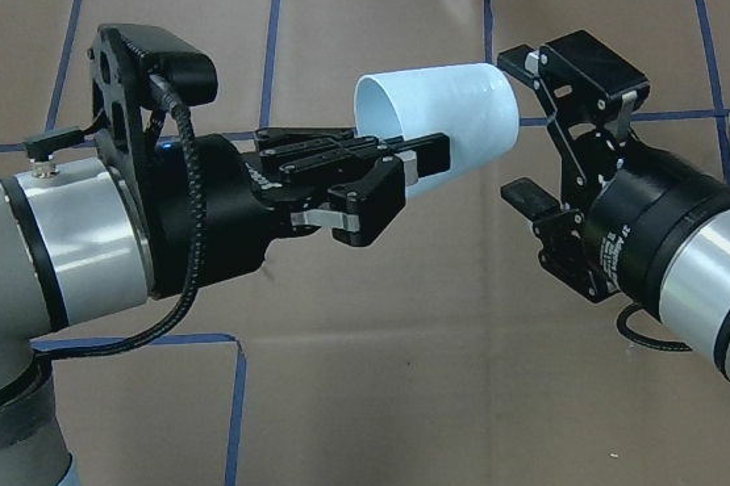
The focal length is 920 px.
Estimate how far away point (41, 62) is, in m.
1.045
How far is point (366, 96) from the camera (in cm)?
57.3
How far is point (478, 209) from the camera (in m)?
0.941
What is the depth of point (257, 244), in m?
0.461
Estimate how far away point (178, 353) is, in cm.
89.6
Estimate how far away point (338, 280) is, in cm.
91.4
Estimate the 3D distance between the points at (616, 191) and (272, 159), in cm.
18.3
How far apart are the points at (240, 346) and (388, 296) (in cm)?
15.2
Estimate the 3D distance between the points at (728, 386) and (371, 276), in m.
0.359
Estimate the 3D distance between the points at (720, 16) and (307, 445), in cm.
65.5
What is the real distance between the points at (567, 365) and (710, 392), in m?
0.133
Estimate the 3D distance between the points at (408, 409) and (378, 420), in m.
0.030
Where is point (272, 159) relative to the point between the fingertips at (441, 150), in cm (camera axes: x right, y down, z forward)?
-8.8, 1.5, -5.0
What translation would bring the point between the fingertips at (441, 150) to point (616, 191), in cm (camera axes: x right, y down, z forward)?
9.1, 3.7, -8.1
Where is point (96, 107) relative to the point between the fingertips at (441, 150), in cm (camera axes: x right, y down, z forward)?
-16.0, 0.2, -10.6
